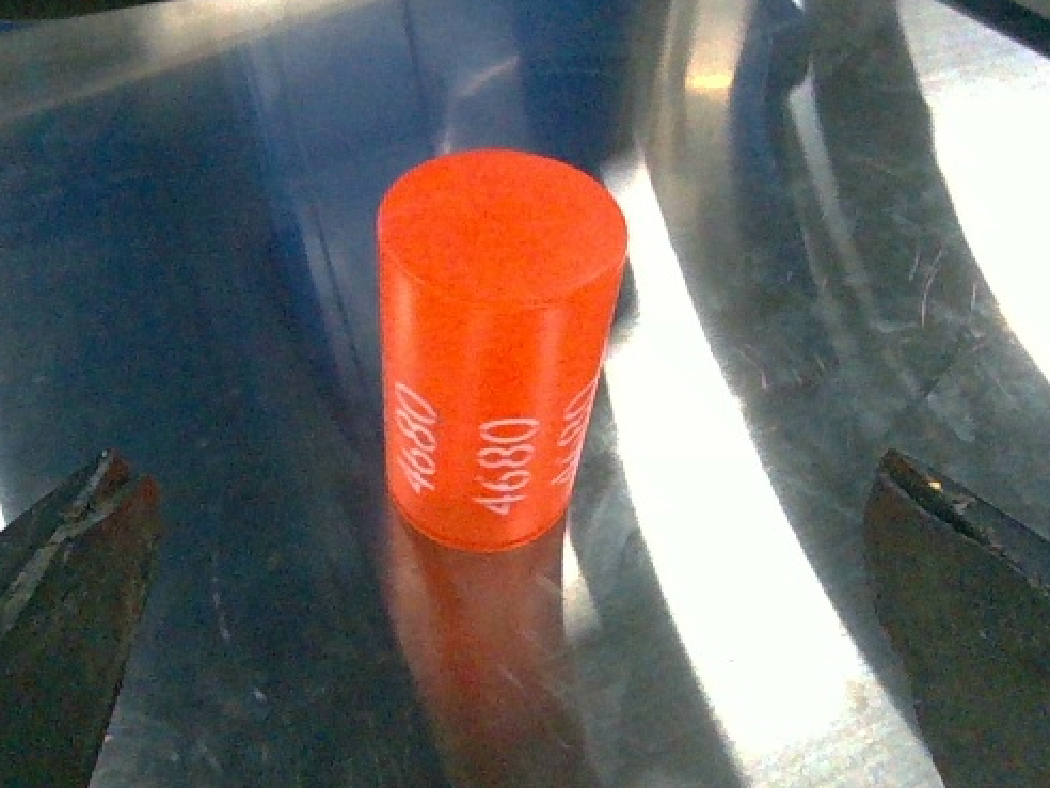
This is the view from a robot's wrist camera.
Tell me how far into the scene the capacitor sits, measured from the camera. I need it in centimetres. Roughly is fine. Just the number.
15
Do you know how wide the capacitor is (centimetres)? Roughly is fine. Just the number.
4
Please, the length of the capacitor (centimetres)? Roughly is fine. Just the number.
9
